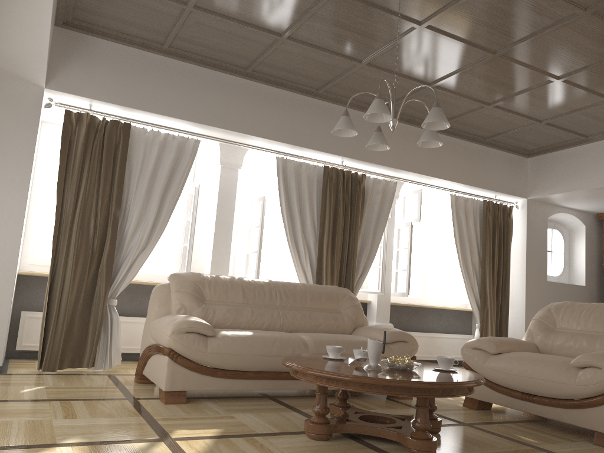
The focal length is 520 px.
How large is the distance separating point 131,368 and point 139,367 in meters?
0.79

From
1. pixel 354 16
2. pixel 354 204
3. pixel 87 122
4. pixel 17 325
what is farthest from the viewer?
pixel 354 204

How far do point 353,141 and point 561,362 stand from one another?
310 centimetres

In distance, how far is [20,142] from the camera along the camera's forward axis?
4.20 m

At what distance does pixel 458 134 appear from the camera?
634 centimetres

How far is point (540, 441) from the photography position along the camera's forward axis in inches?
125

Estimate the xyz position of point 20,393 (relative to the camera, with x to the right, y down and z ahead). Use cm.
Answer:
(-182, 108, 339)

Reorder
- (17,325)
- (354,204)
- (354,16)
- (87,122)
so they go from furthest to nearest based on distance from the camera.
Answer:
(354,204)
(17,325)
(87,122)
(354,16)

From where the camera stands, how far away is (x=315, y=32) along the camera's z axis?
168 inches

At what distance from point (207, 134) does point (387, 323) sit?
3.09m

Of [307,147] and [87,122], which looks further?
[307,147]

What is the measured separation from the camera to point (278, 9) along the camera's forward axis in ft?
13.0

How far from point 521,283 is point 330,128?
11.1 ft

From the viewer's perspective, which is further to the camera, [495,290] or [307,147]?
[495,290]

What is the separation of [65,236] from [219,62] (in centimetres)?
210

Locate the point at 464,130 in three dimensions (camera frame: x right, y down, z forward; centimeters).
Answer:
(195, -115, 628)

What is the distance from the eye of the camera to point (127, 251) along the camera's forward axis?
4739mm

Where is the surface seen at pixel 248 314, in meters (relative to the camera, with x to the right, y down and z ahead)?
(-0.44, 0.72, 4.25)

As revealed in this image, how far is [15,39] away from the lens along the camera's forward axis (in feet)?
11.4

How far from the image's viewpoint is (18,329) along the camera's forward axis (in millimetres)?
4859

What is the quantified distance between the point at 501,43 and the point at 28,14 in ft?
11.2

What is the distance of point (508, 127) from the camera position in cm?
605

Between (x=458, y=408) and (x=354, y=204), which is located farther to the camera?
(x=354, y=204)
